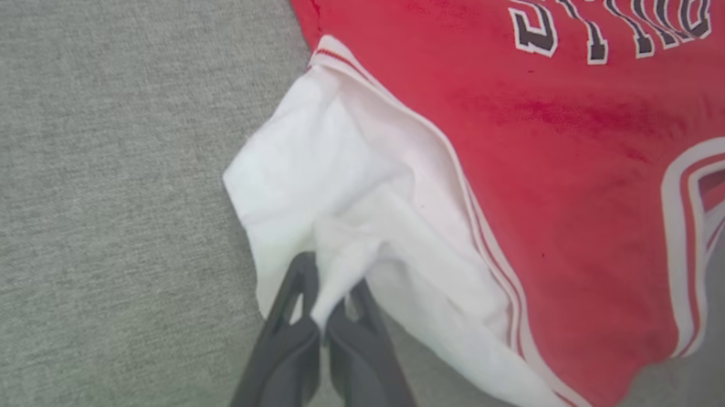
When the garment at (549, 127) and the spot at pixel (313, 94) are compared by distance to the camera, the closer is the spot at pixel (313, 94).
From the viewpoint of this photo, the spot at pixel (141, 294) is 13.3 centimetres away.
Along the camera's viewing axis, the spot at pixel (55, 219) is 13.3 centimetres out.
Taking depth into account, the garment at (549, 127) and the spot at pixel (55, 219) are 19.1 centimetres apart.
